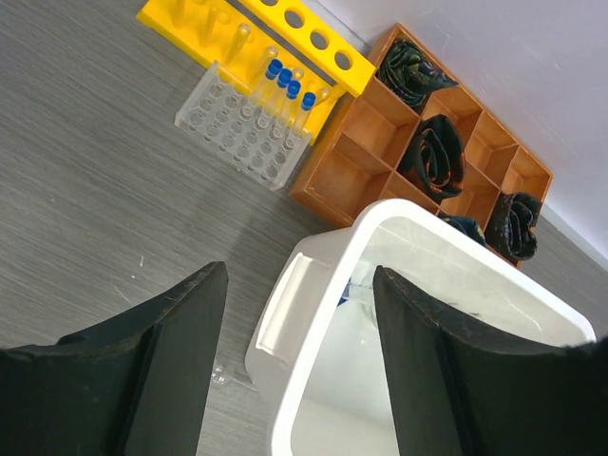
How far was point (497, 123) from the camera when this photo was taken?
1.758 ft

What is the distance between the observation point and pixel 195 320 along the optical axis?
10.8 centimetres

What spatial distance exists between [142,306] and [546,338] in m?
0.475

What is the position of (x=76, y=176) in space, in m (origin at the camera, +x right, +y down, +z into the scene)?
(-0.224, -0.052, 0.363)

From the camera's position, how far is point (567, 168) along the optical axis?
56.6cm

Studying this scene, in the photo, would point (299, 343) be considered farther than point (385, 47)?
No

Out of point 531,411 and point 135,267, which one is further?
point 135,267

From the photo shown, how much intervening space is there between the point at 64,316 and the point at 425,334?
37.7 cm

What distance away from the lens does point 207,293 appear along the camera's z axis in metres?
0.122

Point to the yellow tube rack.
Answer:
(275, 37)

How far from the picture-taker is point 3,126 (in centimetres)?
34.1

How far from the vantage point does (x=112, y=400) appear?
62 millimetres

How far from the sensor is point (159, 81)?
398 millimetres

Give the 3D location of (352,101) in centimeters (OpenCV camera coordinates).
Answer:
(5.7, -15.1, 43.8)

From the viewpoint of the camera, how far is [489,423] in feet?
0.205

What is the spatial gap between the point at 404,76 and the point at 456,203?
0.207 metres

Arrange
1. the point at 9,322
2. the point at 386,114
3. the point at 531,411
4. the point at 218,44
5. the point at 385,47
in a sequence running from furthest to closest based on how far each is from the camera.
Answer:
the point at 386,114 → the point at 385,47 → the point at 218,44 → the point at 9,322 → the point at 531,411

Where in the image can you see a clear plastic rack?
(237, 134)

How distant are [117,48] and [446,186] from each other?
40.8 centimetres
